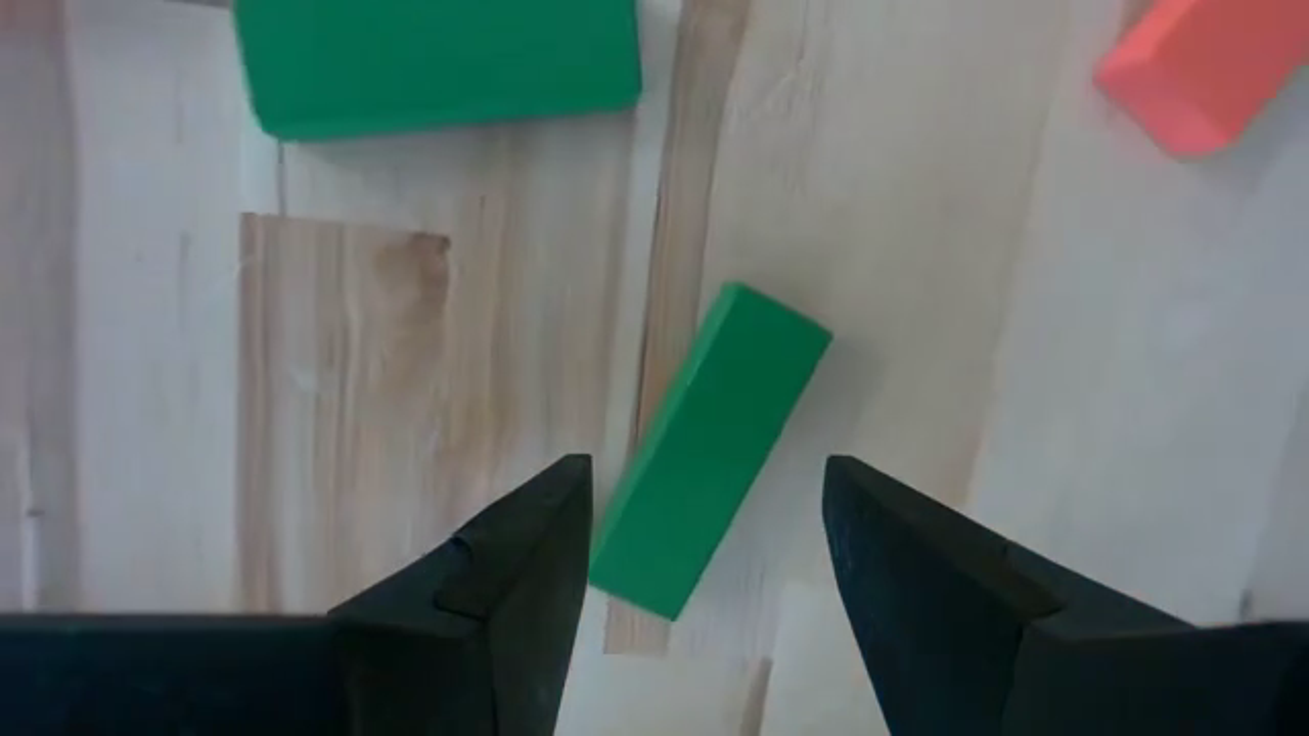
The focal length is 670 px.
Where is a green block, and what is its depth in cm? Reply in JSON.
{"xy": [761, 344], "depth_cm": 14.4}
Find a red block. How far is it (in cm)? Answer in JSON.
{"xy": [1207, 60], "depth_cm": 14.5}
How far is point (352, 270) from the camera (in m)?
0.144
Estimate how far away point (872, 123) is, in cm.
15.1
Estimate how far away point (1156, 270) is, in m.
0.166
